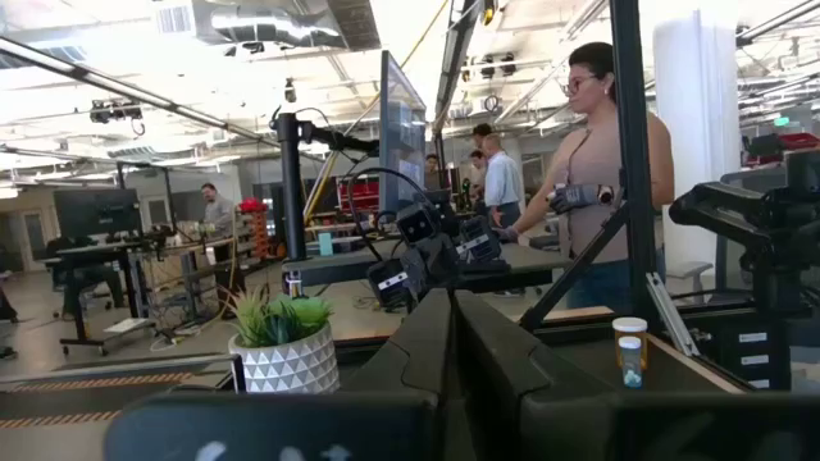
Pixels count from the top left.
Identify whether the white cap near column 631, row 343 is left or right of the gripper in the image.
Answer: right
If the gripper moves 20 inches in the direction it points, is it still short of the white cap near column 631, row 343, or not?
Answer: no
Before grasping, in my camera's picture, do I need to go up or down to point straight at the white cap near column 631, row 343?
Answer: down
